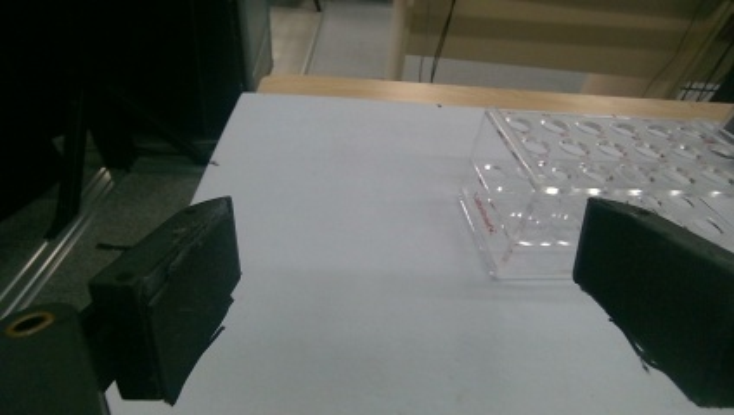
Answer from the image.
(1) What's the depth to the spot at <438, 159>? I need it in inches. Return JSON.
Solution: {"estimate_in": 12.5}
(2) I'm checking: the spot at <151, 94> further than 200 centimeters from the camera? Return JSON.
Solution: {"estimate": false}
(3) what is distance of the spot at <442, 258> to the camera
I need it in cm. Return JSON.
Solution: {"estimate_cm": 23.5}
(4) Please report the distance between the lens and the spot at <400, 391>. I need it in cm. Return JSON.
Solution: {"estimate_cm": 17.0}
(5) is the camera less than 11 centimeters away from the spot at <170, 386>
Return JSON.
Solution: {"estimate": true}
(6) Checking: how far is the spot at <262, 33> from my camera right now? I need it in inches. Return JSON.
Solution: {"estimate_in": 63.6}
